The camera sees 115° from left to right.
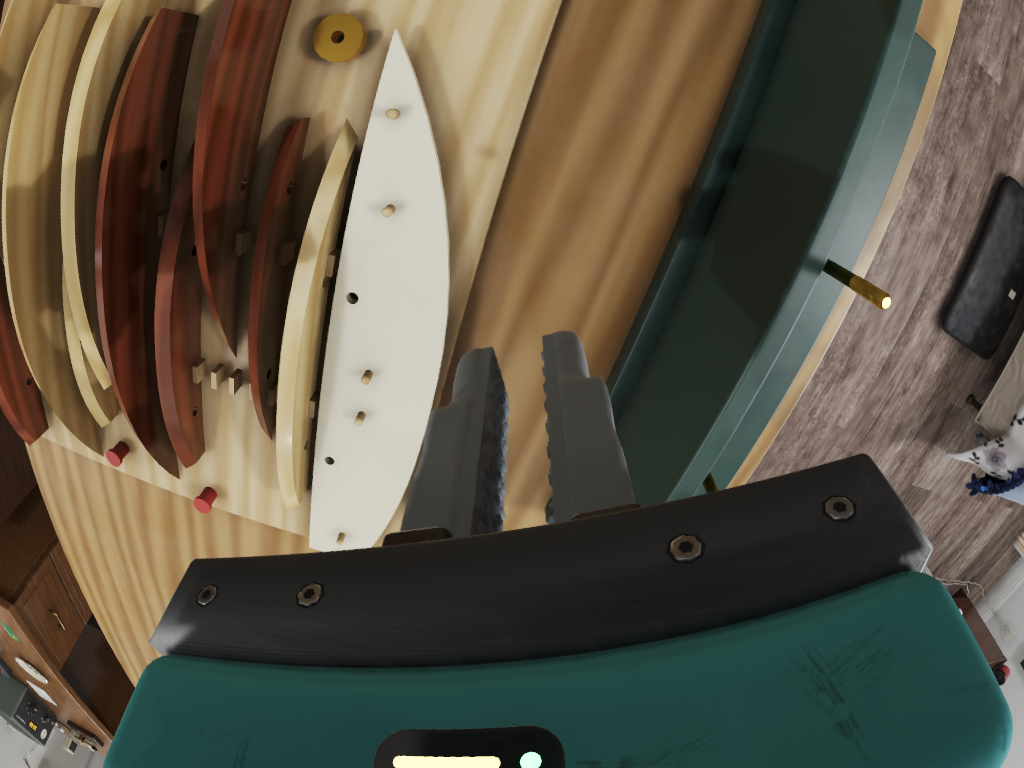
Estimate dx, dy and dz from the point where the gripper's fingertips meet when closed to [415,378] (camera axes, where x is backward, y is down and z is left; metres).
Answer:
(-0.122, 0.002, 0.056)

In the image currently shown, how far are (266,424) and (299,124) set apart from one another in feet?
0.589

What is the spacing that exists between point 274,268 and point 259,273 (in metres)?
0.014

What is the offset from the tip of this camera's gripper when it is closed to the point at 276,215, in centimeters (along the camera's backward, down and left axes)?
(-6.9, -7.7, 11.8)

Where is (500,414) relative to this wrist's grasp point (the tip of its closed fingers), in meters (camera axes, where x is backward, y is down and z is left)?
(0.018, 0.013, 0.007)

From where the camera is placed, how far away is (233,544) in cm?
37.8

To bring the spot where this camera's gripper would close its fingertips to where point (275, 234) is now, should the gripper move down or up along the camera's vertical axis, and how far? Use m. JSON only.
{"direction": "up", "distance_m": 0.070}

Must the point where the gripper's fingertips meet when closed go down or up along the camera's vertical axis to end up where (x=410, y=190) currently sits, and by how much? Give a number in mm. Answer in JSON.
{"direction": "up", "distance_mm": 86}

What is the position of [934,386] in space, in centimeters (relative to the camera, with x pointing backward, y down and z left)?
(-131.3, 0.8, -142.2)

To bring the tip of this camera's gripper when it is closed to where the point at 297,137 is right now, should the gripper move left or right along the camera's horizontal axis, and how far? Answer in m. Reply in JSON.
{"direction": "left", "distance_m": 0.107}

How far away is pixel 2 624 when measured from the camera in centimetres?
83.2

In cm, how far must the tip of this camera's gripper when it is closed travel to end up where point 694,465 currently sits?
9.5

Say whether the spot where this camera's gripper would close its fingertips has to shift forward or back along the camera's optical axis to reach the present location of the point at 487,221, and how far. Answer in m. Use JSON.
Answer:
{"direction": "forward", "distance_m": 0.094}

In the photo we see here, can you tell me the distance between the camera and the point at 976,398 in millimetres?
1338

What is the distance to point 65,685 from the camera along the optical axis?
1.009 metres

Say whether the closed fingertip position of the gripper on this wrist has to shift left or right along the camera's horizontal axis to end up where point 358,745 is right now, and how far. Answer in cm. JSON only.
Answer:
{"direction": "left", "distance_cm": 2.0}

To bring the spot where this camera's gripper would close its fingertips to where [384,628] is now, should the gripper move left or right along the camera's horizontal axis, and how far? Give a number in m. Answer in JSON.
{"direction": "left", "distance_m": 0.020}

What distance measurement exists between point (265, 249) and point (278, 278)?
1.25 inches

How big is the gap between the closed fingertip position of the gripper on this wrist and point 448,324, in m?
0.130

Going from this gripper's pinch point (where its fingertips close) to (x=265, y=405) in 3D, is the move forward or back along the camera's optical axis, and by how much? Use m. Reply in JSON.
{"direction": "forward", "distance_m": 0.131}
